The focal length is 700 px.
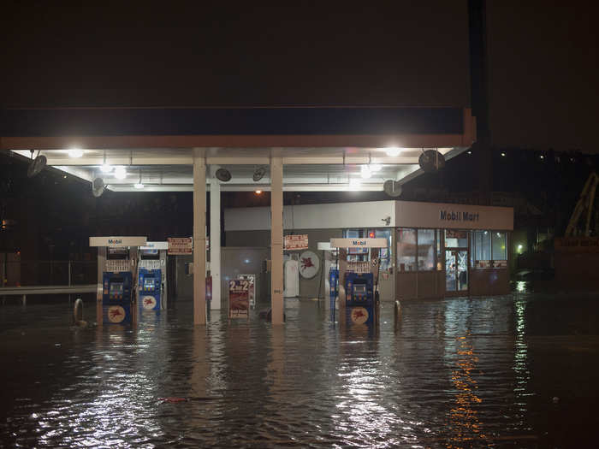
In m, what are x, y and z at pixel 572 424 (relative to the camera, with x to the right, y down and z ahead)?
(3.15, 2.31, 8.09)

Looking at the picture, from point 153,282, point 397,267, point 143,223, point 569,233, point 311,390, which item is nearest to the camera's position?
point 311,390

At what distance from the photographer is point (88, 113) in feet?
58.7

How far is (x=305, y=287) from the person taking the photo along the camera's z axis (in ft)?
102

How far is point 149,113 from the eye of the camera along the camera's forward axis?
1797 cm

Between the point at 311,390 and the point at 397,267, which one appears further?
the point at 397,267

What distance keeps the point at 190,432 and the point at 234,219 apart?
1087 inches

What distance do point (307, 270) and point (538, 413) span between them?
22.5 metres

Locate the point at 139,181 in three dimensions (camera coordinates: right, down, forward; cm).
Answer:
(-624, -166, 2725)

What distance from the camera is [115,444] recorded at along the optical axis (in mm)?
7344

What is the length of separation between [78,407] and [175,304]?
1899 cm

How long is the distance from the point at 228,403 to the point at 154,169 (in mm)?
15578

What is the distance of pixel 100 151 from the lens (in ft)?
62.8

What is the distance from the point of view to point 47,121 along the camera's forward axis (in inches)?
702

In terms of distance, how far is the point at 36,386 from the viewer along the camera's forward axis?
10492 mm

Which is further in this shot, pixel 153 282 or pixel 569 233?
pixel 569 233

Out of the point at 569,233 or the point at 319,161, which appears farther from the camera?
the point at 569,233

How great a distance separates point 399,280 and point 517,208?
5443 cm

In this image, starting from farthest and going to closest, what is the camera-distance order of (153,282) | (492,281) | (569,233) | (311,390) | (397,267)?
(569,233)
(492,281)
(397,267)
(153,282)
(311,390)

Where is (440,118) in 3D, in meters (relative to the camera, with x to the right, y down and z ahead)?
(3.59, -2.70, 17.86)

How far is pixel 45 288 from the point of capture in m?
30.5

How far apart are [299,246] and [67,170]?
880 cm

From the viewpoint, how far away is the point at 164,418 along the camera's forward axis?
8414 millimetres
